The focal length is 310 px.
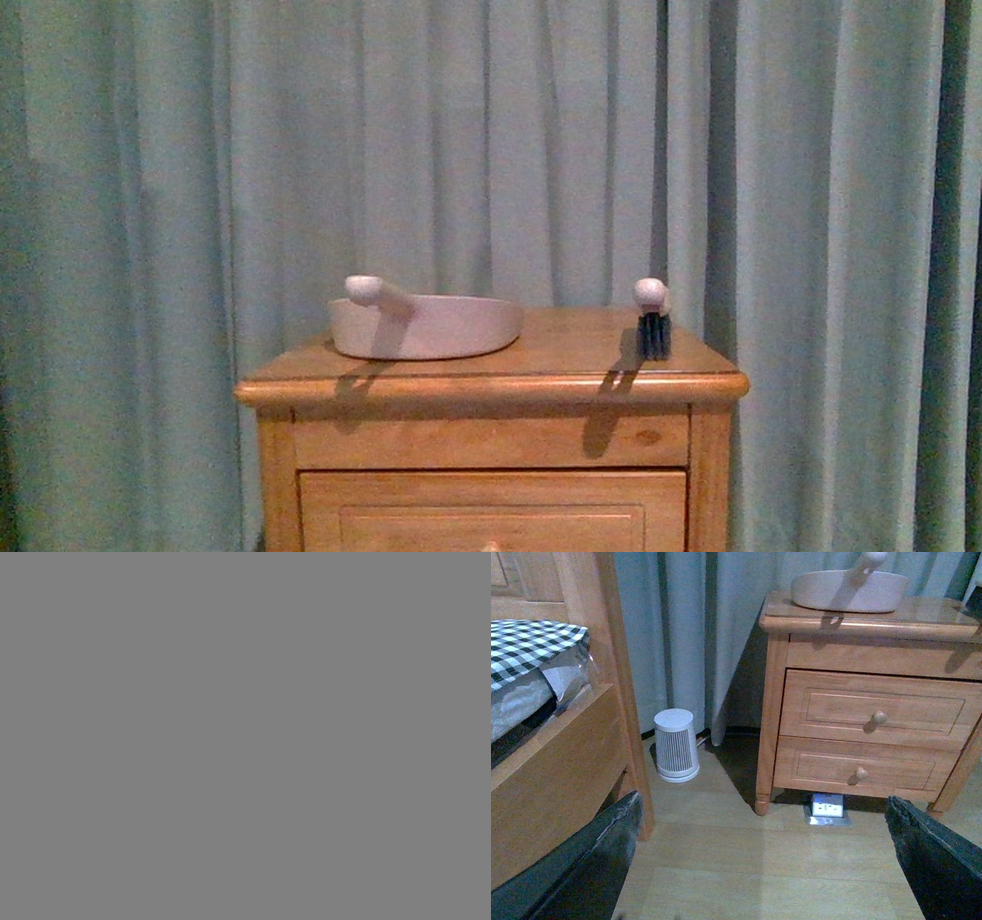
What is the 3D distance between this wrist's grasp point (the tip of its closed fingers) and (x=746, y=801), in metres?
0.779

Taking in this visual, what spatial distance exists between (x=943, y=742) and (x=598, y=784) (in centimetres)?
67.1

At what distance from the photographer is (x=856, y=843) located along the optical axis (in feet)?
2.434

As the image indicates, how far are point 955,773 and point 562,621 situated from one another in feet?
2.710

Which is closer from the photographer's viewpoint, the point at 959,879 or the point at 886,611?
the point at 959,879

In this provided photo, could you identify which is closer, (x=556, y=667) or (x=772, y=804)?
(x=556, y=667)

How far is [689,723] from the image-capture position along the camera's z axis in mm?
859

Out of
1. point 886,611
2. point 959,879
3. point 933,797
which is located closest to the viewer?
point 959,879

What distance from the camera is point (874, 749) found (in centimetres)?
66.4

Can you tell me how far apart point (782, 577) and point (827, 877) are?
0.749 meters

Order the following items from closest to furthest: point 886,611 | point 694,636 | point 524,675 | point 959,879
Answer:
point 959,879 → point 524,675 → point 886,611 → point 694,636

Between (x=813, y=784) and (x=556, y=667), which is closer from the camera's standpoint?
(x=556, y=667)

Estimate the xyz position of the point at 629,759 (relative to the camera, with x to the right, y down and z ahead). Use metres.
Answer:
(-0.206, 0.039, 0.589)

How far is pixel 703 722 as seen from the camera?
1.040 meters

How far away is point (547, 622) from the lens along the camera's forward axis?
0.452m

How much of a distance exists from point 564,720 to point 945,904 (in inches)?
16.67

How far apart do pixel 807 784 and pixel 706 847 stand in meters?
0.286

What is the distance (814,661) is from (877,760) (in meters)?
0.279

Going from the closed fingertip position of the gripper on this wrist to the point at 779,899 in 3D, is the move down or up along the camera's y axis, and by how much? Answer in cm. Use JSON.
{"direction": "down", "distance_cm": 30.8}

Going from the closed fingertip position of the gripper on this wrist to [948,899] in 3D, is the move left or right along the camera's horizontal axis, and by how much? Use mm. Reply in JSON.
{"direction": "right", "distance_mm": 43}

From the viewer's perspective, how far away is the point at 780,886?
2.143ft

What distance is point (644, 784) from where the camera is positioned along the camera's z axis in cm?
66.0

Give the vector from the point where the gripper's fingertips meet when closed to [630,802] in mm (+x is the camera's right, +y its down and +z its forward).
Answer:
(-41, -3, -9)

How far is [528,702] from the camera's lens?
367 millimetres

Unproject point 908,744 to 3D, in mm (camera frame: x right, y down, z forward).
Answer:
(368, 10, 649)

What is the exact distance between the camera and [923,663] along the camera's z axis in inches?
21.85

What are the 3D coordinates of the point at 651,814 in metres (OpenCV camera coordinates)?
(-0.203, 0.177, 0.728)
